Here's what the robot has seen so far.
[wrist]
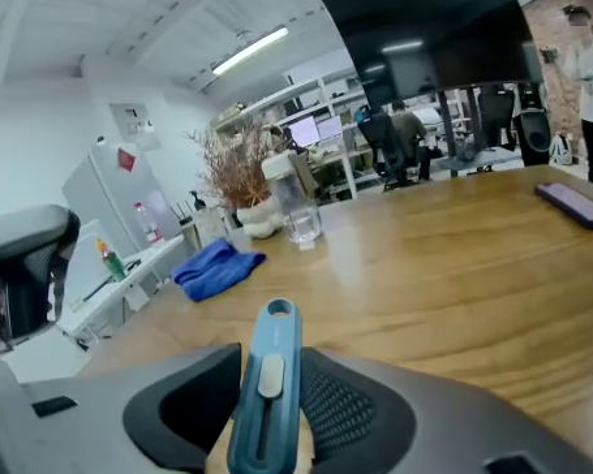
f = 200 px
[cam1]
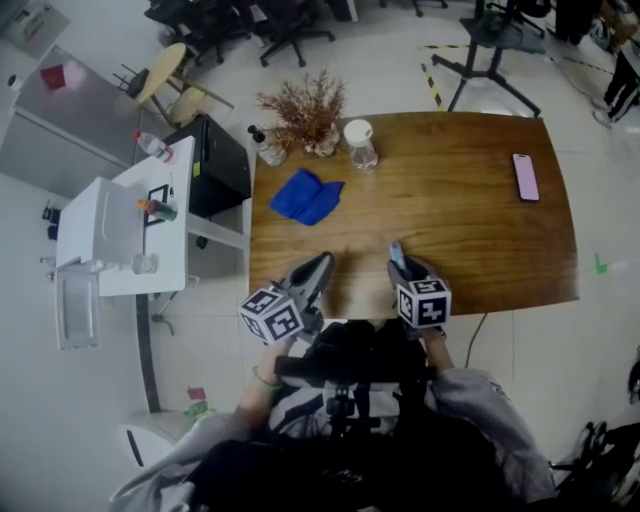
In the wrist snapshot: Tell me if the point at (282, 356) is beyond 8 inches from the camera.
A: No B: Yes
A
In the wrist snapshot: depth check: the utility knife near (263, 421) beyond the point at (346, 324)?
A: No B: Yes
A
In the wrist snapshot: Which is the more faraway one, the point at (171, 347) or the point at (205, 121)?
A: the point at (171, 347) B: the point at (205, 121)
B
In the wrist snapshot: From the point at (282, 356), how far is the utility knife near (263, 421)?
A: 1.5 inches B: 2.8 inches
A
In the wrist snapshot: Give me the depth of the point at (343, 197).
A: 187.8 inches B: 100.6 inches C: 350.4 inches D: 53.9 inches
B
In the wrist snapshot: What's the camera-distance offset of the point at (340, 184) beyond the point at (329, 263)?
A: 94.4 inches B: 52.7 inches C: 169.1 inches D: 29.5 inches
A
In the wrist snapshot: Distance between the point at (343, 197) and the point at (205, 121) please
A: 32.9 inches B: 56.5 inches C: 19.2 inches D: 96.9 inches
D
